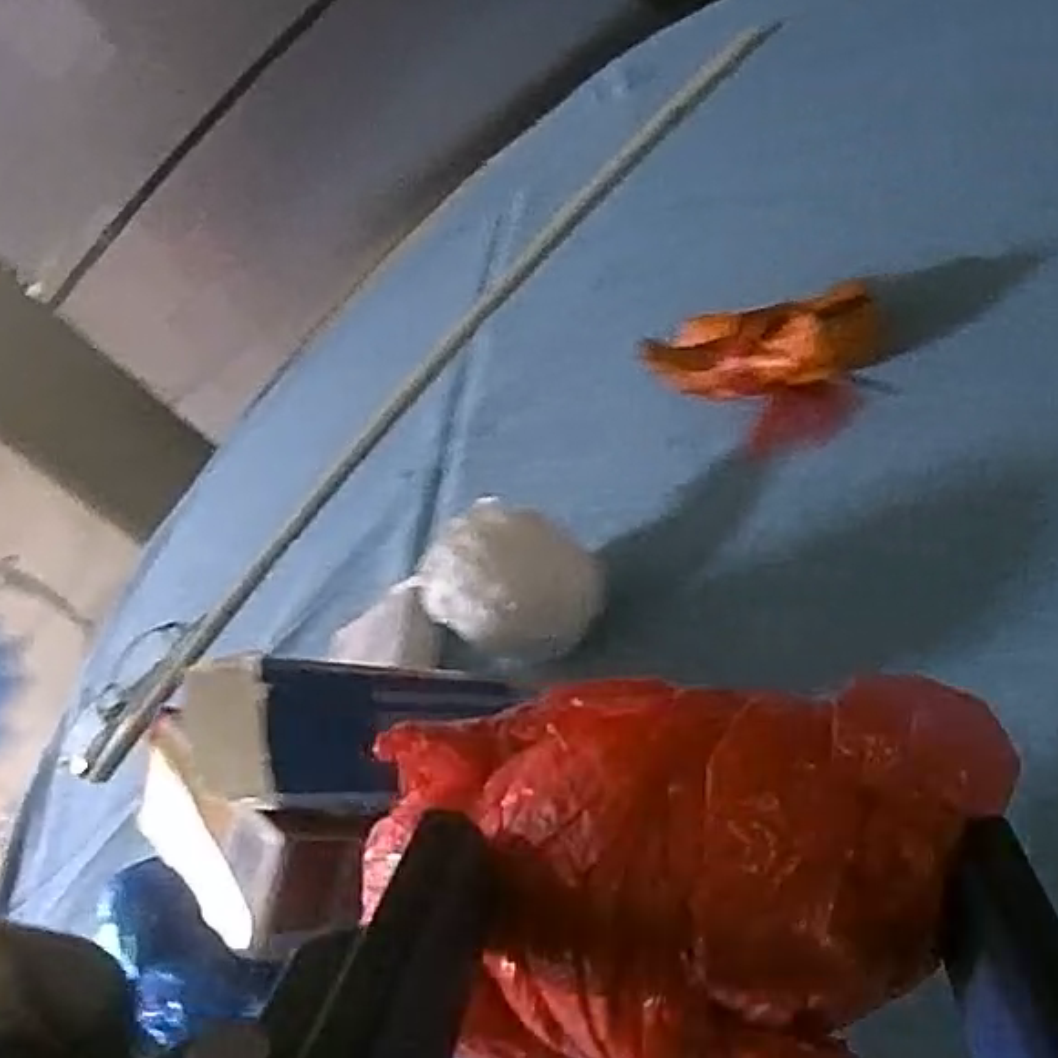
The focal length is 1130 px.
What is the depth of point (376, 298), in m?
0.746
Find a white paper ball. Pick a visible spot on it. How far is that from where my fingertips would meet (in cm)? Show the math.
Where the fingertips would meet: pixel (707, 847), depth ≈ 12.9 cm
White paper ball: pixel (502, 577), depth ≈ 33.2 cm
Ahead = object depth - fingertip depth = 33.2 - 12.9 = 20.3 cm
Right of the fingertips ≈ -6.0 cm
Down from the fingertips ≈ -2.5 cm
Total distance = sqrt(ahead^2 + right^2 + down^2) = sqrt(20.3^2 + (-6.0)^2 + (-2.5)^2) = 21.3 cm
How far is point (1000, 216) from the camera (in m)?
0.336
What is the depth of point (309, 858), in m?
0.295
